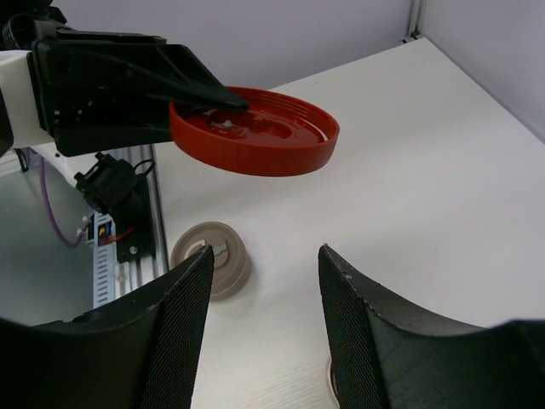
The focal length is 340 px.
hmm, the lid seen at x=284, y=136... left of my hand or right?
Right, no doubt.
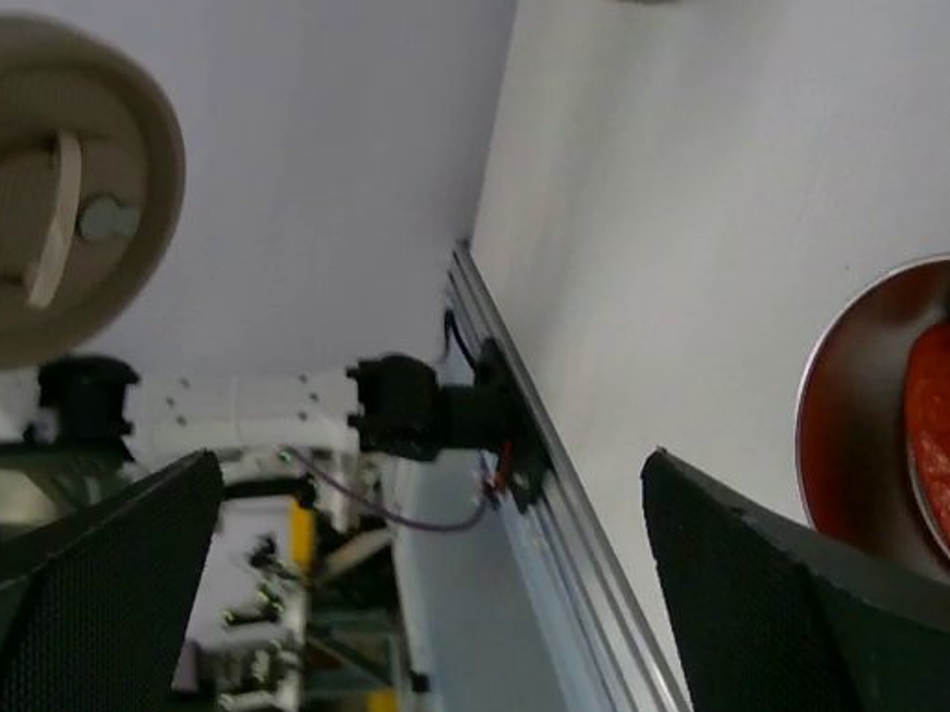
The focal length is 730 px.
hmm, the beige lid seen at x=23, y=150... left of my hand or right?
Left, no doubt.
